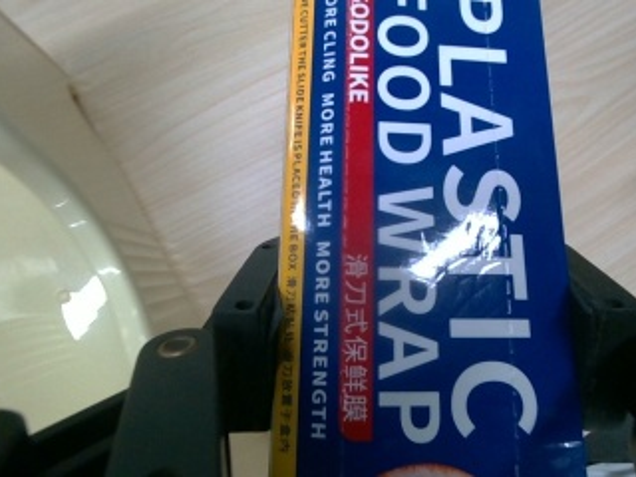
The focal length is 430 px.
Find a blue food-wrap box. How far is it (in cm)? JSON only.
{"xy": [426, 384], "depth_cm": 7.6}
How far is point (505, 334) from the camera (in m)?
0.08
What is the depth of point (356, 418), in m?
0.07
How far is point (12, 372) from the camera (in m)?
0.28
